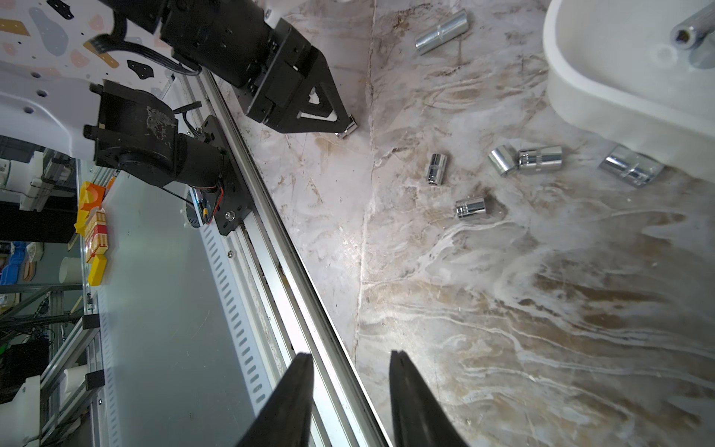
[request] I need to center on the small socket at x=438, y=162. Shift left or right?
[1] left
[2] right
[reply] 2
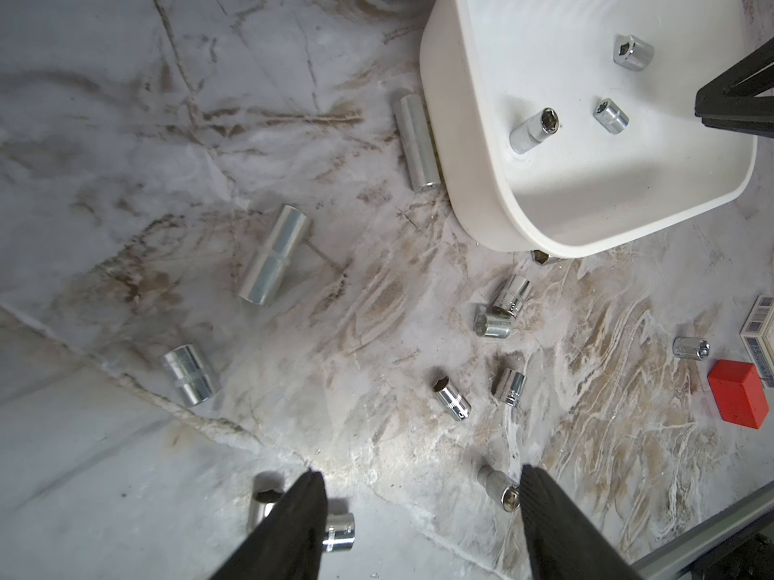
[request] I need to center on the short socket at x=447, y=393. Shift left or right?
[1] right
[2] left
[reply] 1
